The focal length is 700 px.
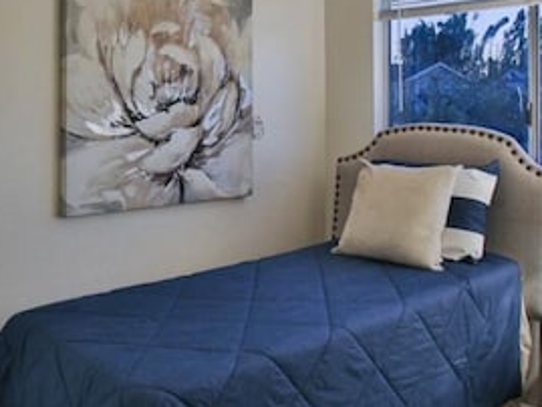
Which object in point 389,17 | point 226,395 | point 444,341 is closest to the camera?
point 226,395

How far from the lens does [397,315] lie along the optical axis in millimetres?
2362

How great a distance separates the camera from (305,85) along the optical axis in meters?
3.73

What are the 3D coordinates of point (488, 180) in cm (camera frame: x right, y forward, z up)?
(88, 303, 11)

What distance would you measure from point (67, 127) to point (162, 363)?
1.19 meters

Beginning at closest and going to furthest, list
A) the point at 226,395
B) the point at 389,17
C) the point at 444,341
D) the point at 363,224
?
the point at 226,395 < the point at 444,341 < the point at 363,224 < the point at 389,17

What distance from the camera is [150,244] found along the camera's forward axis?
3050 millimetres

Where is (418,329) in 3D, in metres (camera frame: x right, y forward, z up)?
(0.46, 2.41, -0.40)

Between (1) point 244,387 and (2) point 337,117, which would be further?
(2) point 337,117

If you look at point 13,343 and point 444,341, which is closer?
point 13,343

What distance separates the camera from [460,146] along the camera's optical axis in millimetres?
3248

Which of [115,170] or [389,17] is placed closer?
[115,170]

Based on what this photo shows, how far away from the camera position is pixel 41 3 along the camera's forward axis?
2547 mm

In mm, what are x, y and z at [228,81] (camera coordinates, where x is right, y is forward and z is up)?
(-202, 3272, 575)

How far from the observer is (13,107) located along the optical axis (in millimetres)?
2509

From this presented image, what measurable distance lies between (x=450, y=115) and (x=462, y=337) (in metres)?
1.31

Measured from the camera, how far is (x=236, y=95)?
3323mm

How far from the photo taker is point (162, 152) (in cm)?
300

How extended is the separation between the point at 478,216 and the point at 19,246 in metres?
1.81

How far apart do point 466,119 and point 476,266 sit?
2.93 feet

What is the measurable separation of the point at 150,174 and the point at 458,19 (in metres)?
1.67

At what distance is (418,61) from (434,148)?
56cm

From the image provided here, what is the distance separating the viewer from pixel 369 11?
3637 millimetres
